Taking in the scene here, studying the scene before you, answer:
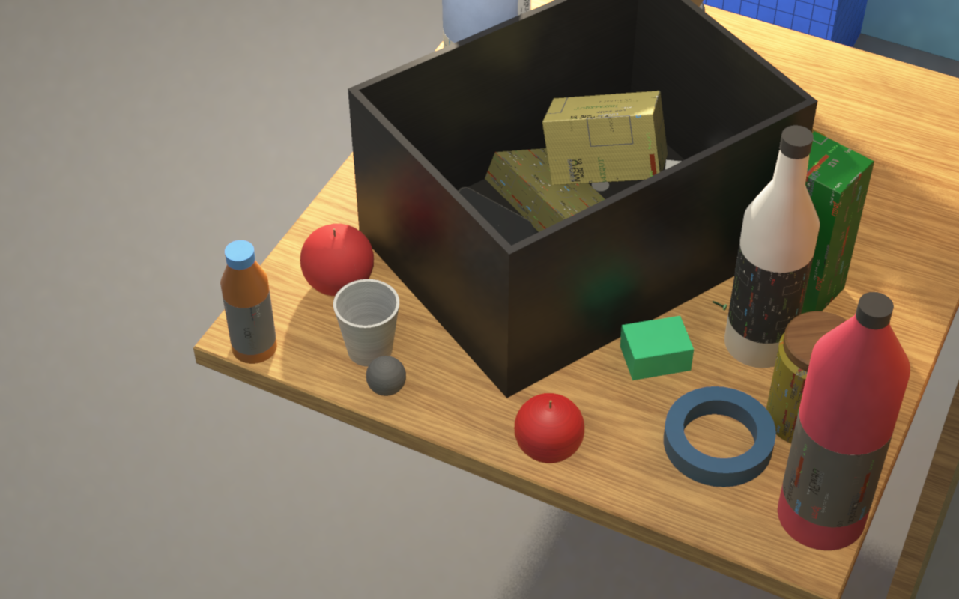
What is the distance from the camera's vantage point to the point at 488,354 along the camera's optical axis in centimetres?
173.1

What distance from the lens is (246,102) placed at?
3119 millimetres

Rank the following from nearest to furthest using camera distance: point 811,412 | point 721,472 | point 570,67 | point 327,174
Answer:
point 811,412 → point 721,472 → point 570,67 → point 327,174

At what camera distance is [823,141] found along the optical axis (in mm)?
1724

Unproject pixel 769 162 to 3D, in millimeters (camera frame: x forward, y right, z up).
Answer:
(1752, 310, 147)

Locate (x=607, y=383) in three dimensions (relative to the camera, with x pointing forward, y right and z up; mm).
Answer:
(1754, 138, -90)

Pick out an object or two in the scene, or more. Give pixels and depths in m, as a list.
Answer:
- block (656, 347): 1.741 m
- bottle (843, 428): 1.470 m

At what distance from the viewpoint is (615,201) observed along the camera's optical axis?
1629 millimetres

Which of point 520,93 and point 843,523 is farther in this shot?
point 520,93

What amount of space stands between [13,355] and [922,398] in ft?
4.857

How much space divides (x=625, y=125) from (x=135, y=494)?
108.5 cm

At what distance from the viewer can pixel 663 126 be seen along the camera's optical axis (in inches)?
73.85

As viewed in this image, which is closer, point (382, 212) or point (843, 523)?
point (843, 523)

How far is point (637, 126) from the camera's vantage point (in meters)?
1.815

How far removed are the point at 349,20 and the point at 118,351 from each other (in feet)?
3.088

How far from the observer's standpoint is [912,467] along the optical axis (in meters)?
2.530

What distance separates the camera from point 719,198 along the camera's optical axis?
173.9 centimetres

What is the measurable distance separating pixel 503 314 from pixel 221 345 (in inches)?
13.34
